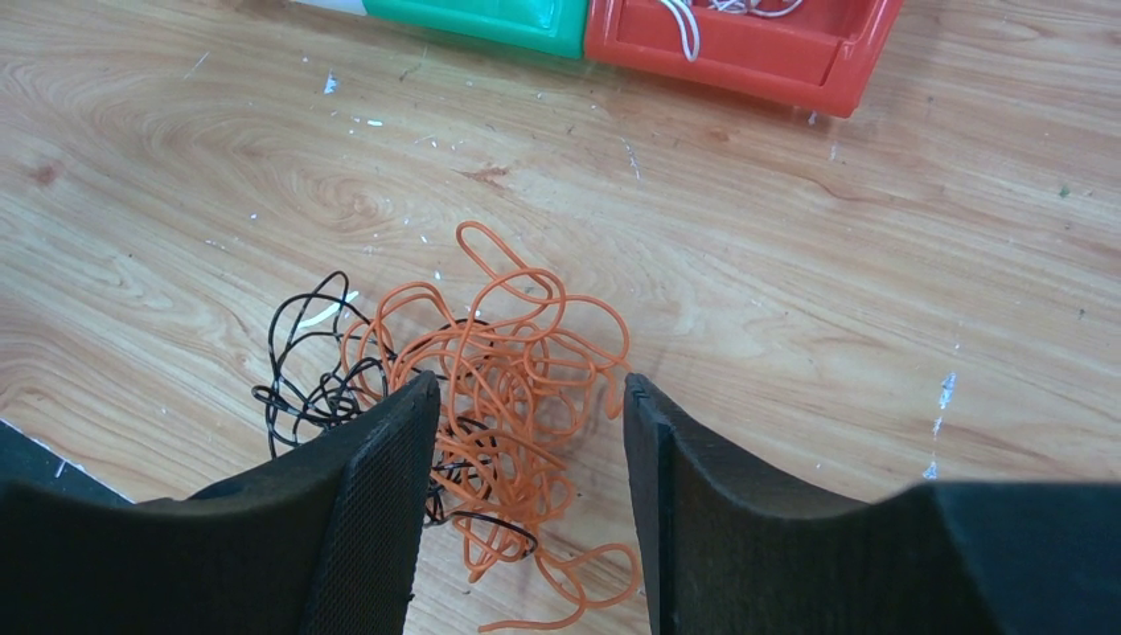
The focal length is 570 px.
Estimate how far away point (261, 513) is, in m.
0.060
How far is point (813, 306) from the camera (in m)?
0.233
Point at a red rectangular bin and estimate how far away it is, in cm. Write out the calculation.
Location: (796, 58)
Endpoints: (592, 58), (877, 58)
Apparent size = 877 - 592 = 285 px
Actual size ≈ 11.6 cm
Depth = focal length × actual size / apparent size = 570 × 11.6 / 285 = 23.2 cm
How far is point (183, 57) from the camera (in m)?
0.341
